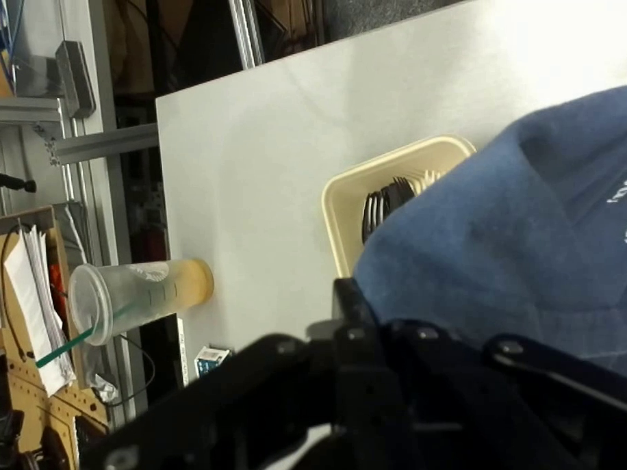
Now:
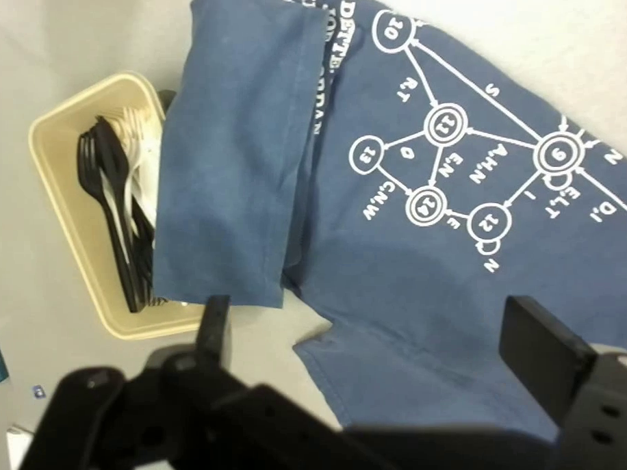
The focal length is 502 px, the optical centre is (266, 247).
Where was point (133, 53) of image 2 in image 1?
[442, 115]
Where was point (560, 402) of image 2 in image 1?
on the gripper
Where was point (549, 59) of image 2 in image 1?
out of view
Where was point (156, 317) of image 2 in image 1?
hidden
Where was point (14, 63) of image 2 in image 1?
[309, 123]
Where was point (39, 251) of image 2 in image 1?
[298, 301]
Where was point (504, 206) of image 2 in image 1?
out of view
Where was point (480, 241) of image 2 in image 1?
out of view
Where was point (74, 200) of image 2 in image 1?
[353, 257]
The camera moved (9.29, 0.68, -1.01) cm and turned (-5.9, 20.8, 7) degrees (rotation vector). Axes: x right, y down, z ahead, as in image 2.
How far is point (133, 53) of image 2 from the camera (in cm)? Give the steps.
In image 1: (442, 115)
Lens distortion: small
Without the rotation = (442, 115) rotated by (5.9, -20.8, -7) degrees = (236, 57)
Parallax in x = 236 - 133 = 103 px
Pixels from centre = 236 - 266 = -30 px
Depth = (focal length · move right - pixels from centre · move ahead) / parallax = (502 · 9.29 - (-30) · (-1.01)) / 103 = (4663.58 - 30.3) / 103 = 4633.28 / 103 = 45.0 cm
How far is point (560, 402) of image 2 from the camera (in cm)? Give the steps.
In image 1: it moves with the camera, so can't triangulate
Depth ≈ 12.8 cm
